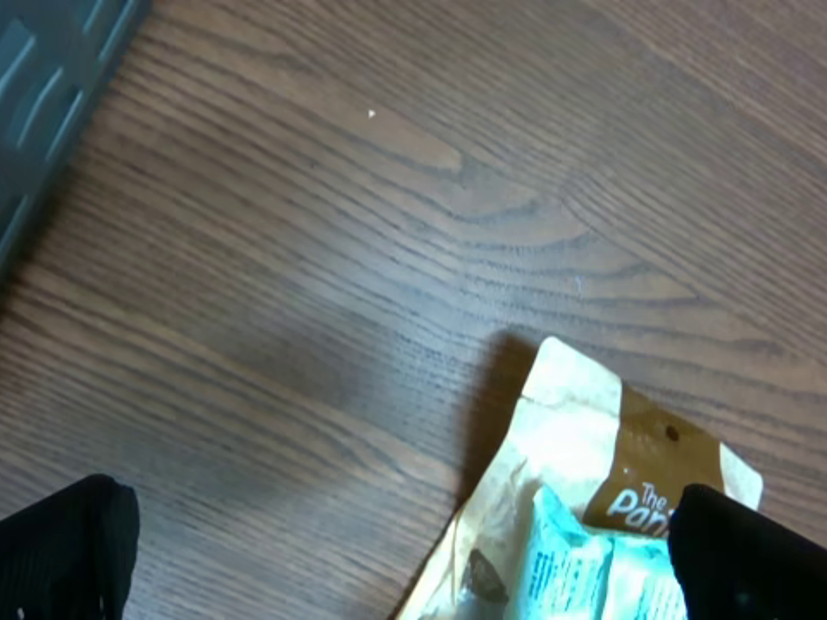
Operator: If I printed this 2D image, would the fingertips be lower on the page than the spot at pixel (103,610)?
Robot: No.
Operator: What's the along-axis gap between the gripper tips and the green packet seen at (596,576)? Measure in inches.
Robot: About 2.6 in along the axis.
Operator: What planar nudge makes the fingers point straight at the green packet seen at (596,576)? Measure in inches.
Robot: Shift 2.8 in right and 3.9 in down.
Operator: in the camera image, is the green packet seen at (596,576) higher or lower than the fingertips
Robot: In the camera image, the green packet seen at (596,576) appears lower than the fingertips.
